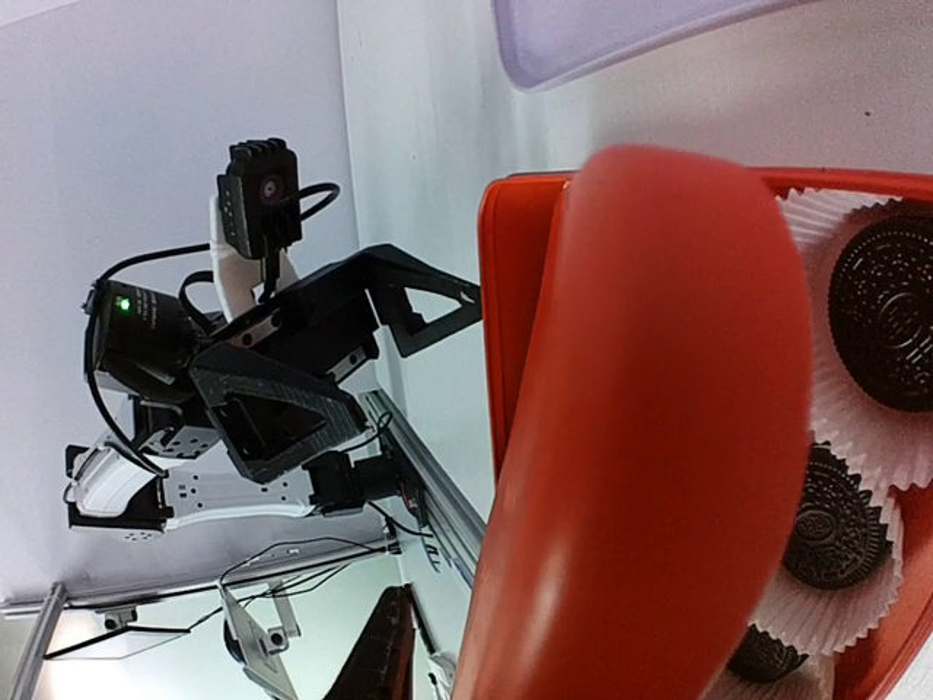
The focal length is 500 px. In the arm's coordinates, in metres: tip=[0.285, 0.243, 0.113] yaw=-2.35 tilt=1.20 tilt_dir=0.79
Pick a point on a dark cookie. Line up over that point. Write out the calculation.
Dark cookie: at (882, 273)
Where the gripper would land: (798, 450)
Error right in the image: about 0.015 m
Error up in the image: about 0.065 m
Image right, in the arm's axes = (cos(yaw), sin(yaw)) = (cos(-2.35), sin(-2.35)) = (-0.703, -0.711)
Image up, in the arm's axes = (-sin(yaw), cos(yaw)) = (0.711, -0.703)
Move = error right * image right + error up * image up = 0.015 * (-0.703, -0.711) + 0.065 * (0.711, -0.703) = (0.036, -0.056) m
New position = tip + move = (0.285, 0.243) + (0.036, -0.056) = (0.321, 0.187) m
Distance to move = sqrt(0.036^2 + (-0.056)^2) = 0.067 m
Lined up to begin with (within 0.02 m)? 0.067 >= 0.02, so no
